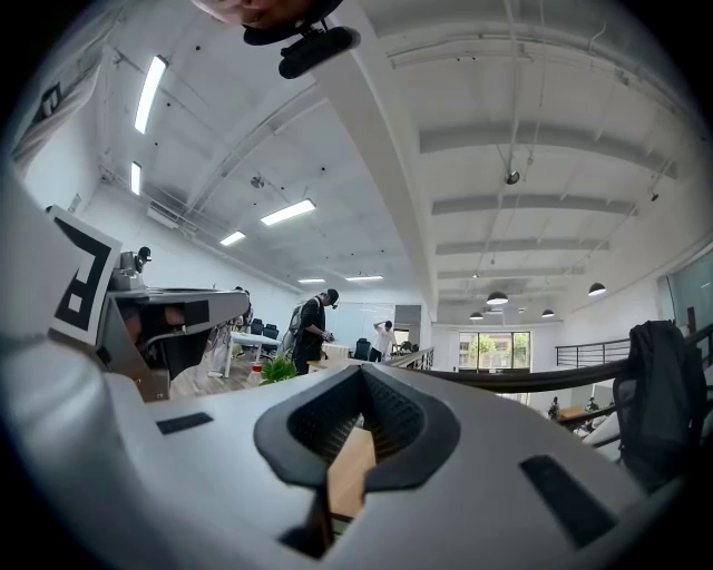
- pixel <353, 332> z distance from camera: 6168 millimetres
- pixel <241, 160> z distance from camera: 2110 millimetres
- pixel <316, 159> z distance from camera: 2391 millimetres
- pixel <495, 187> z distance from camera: 2334 millimetres
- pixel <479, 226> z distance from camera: 3314 millimetres
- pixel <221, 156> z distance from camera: 1999 millimetres
